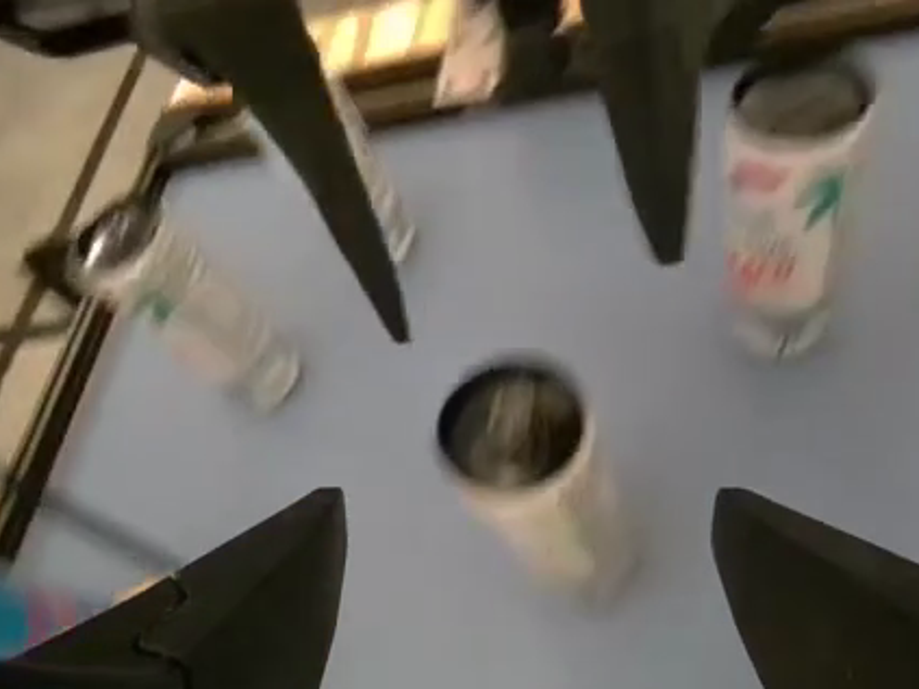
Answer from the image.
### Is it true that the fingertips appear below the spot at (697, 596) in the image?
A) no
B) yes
A) no

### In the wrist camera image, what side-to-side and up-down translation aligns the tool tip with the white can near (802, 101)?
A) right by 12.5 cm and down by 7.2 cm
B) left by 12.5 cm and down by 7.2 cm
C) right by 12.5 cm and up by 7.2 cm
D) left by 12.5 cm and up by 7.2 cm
C) right by 12.5 cm and up by 7.2 cm

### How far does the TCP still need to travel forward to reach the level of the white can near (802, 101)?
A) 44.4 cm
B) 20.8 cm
B) 20.8 cm

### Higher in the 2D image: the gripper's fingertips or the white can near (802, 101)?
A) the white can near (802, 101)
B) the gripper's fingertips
A) the white can near (802, 101)

